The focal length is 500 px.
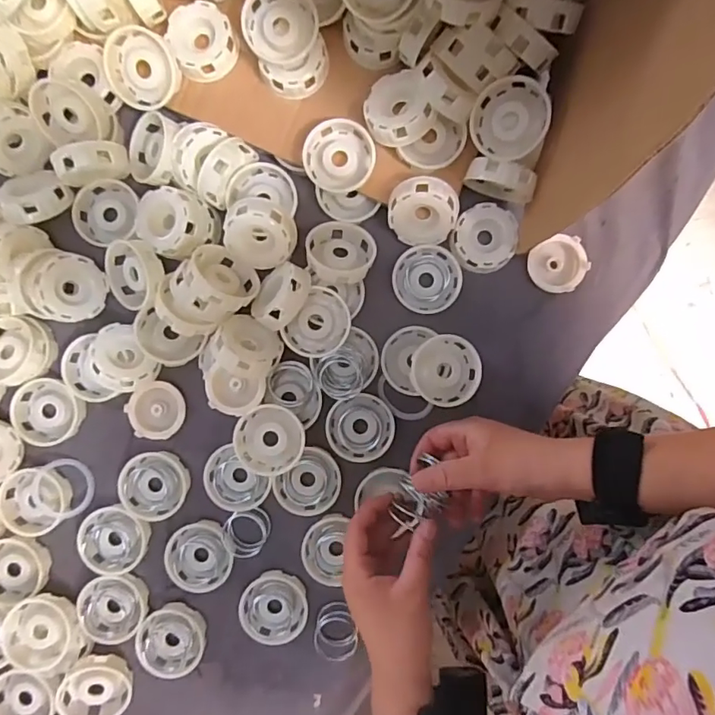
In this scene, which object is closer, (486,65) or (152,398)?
(486,65)

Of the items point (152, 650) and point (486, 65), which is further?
point (152, 650)

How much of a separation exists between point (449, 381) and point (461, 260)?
0.111 metres

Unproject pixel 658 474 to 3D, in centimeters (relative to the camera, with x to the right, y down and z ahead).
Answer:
(18.4, 7.2, 30.6)

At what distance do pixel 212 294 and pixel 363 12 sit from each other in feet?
0.840

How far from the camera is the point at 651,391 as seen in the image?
0.996 meters

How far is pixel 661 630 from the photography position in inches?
8.49

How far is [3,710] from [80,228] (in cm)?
44.7

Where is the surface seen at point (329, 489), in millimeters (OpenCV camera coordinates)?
(-25, 121, 460)

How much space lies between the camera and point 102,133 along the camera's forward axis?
1.457 ft

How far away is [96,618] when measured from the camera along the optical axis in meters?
0.455

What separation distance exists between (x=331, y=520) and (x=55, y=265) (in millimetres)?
329

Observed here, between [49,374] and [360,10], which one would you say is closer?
[360,10]

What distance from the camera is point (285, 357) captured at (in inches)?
17.60

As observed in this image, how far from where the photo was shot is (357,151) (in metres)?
0.440

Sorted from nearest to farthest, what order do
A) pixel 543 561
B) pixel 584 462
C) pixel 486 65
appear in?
pixel 584 462
pixel 486 65
pixel 543 561

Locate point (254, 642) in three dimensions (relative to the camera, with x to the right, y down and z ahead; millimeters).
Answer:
(-95, 264, 462)

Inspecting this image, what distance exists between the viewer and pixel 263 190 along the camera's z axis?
44.2cm

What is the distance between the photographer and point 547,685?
25.6 cm

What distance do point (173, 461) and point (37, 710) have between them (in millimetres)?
261

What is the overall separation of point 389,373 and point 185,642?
0.312 metres

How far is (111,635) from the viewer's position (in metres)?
0.439

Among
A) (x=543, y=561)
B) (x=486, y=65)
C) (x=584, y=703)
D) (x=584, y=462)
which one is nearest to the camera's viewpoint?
(x=584, y=703)
